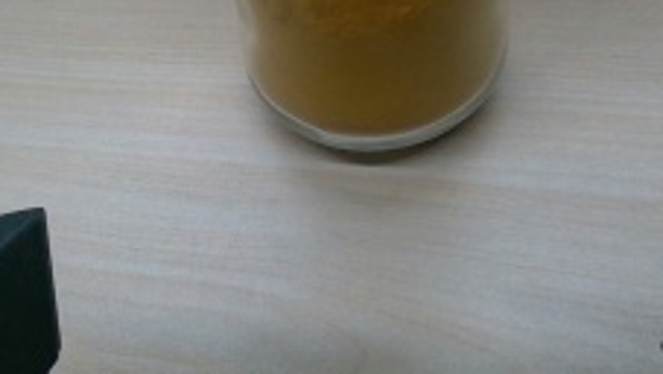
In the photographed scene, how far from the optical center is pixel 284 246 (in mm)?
137

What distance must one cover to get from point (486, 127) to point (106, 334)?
3.81 inches

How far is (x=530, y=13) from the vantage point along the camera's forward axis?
17.5 centimetres

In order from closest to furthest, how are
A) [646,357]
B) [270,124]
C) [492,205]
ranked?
[646,357] → [492,205] → [270,124]

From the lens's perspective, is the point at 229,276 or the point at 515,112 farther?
the point at 515,112

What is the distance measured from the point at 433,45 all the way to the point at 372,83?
0.56 inches

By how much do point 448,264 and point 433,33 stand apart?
0.047 m

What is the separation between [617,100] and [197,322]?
0.110 meters

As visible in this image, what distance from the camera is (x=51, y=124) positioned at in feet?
0.546

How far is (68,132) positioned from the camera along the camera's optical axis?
0.164m

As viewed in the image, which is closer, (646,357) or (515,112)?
(646,357)

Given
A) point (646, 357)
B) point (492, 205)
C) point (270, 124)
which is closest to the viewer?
point (646, 357)

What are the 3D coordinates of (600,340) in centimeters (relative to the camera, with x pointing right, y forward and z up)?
(4.9, 11.9, -2.8)

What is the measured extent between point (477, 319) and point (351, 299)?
25mm

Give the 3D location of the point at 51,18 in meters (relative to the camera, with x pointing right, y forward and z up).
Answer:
(-0.089, 0.195, 0.053)

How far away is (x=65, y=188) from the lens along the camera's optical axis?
15.2 cm

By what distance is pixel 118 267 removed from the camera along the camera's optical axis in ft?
0.451

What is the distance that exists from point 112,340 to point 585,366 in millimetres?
91

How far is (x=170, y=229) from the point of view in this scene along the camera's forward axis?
142 mm

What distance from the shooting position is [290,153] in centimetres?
15.3

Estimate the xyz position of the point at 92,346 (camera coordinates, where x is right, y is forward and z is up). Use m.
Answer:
(-0.049, 0.127, -0.032)

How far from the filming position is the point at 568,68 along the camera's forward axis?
6.35 inches
